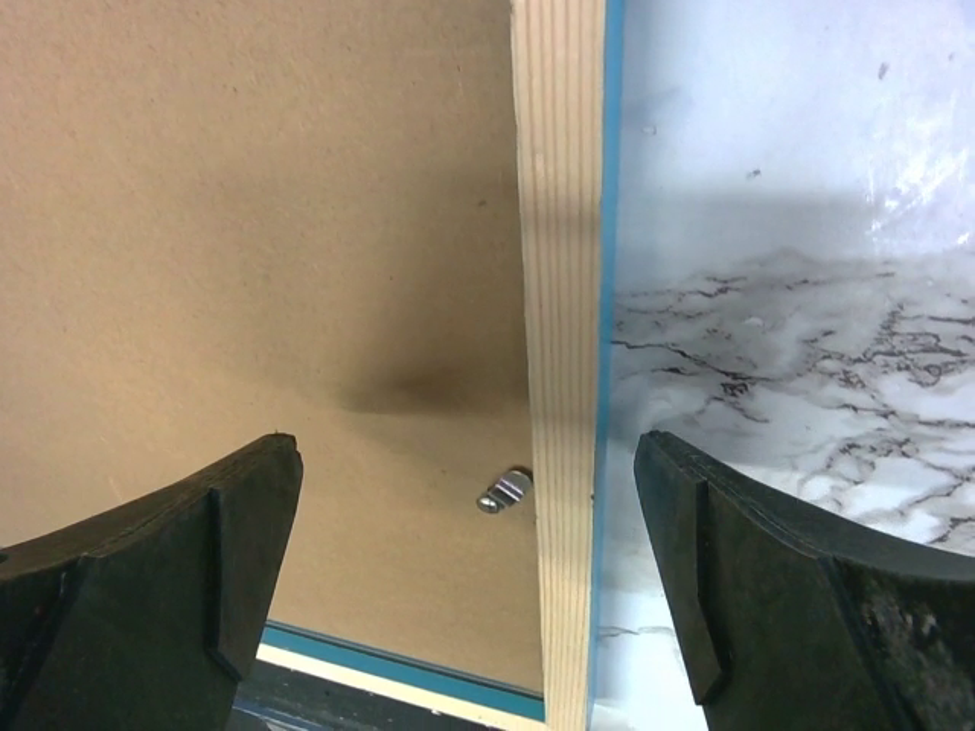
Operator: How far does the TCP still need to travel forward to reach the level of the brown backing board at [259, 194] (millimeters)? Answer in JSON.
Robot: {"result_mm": 43}
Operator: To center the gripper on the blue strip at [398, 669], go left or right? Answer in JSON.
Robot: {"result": "left"}
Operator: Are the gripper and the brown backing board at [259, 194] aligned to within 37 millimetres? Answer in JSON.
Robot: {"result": false}
